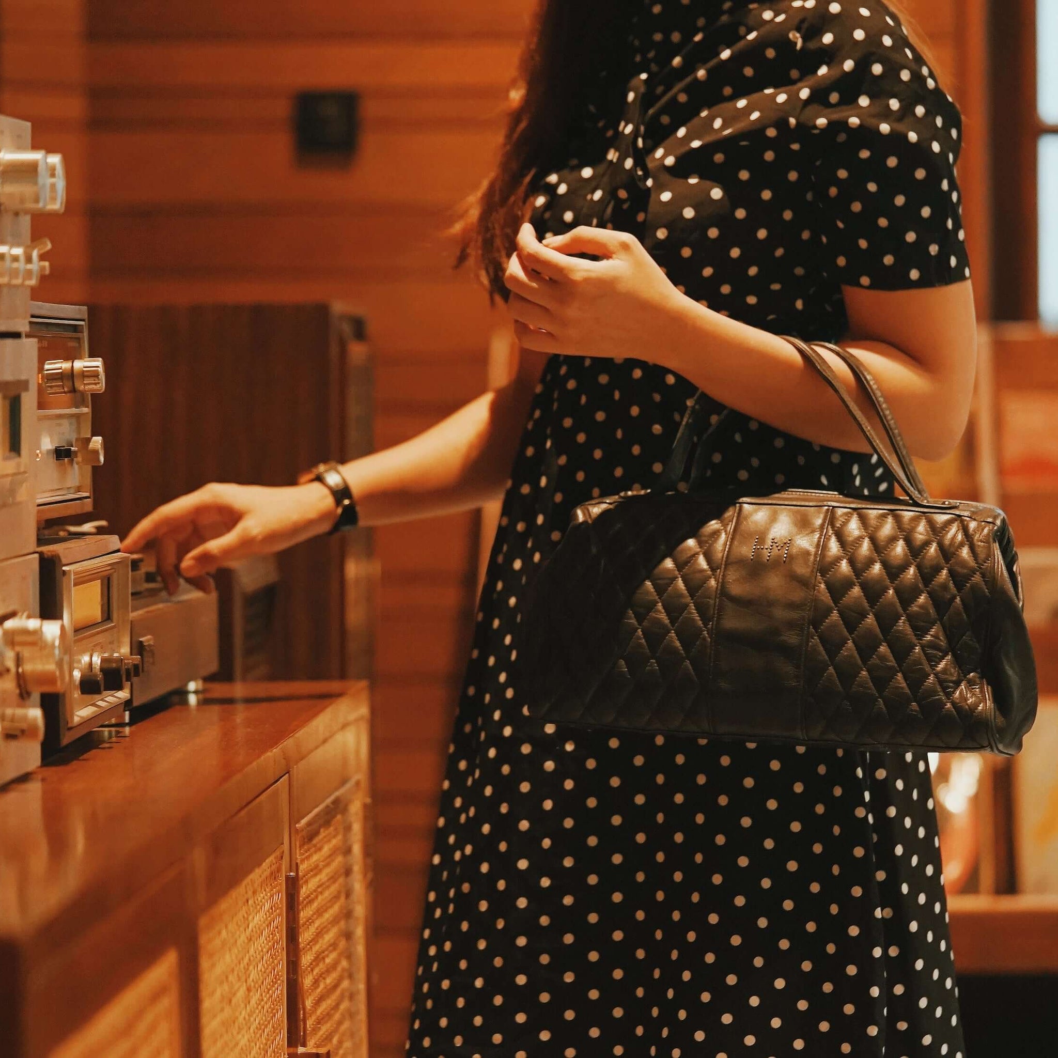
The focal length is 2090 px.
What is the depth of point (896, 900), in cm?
149.8
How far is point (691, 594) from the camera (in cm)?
142.8
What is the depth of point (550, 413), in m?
1.63
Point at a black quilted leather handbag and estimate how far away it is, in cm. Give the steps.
Position in the image: (786, 610)
Edges: (528, 602), (1023, 619)
Size in pixels = √((1023 - 528)² + (619 - 602)²) = 495 px
Actual size ≈ 33.5 cm
Distance from the camera = focal length · actual size / size in pixels = 2090 · 33.5 / 495 = 141.4 cm
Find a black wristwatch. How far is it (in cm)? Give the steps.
Position in the image: (338, 492)
Edges: (320, 464), (353, 526)
Size in pixels = √((353 - 320)² + (526 - 464)²) = 70 px
Actual size ≈ 5.8 cm
Distance from the camera = focal length · actual size / size in pixels = 2090 · 5.8 / 70 = 173.2 cm
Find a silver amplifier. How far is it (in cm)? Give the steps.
Position in the image: (64, 409)
Edges: (62, 306), (67, 515)
Size in pixels = √((67 - 62)² + (515 - 306)²) = 209 px
Actual size ≈ 14.8 cm
Distance from the camera = focal length · actual size / size in pixels = 2090 · 14.8 / 209 = 148.0 cm
